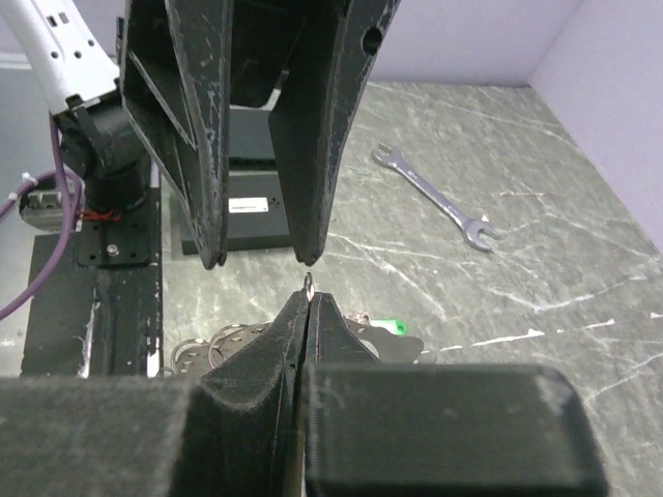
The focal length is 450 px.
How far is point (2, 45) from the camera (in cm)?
63.4
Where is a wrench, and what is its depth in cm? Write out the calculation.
Position in the image: (385, 154)
Endpoints: (379, 145), (479, 234)
Apparent size = sqrt((479 - 379)^2 + (234 - 145)^2) = 134 px
Physical size: about 20.2 cm
Distance from the camera = focal length * physical size / apparent size = 450 * 20.2 / 134 = 67.8 cm
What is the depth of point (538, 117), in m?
0.830
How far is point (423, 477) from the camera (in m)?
0.029
